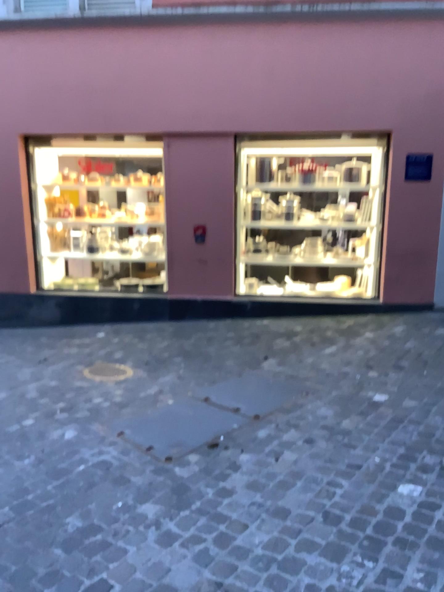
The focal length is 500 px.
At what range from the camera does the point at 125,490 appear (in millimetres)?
2371

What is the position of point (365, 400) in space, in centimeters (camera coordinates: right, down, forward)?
(97, 74, 332)

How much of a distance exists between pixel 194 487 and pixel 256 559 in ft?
1.97

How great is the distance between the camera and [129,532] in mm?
2049

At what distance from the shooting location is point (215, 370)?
4.22m

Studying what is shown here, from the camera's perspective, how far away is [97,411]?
11.2 ft

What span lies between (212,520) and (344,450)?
0.88 metres

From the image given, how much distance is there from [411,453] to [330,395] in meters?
0.94

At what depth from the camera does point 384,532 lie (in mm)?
1926

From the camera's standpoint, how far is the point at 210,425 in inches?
122

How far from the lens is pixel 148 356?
4766 millimetres

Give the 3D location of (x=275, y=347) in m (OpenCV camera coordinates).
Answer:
(0.52, 0.56, 4.80)

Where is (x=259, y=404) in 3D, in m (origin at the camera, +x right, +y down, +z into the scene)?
(0.26, 0.79, 3.38)

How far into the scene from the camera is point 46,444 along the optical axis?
2932 millimetres

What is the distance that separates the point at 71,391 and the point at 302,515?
2341 millimetres

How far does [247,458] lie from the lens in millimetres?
2633
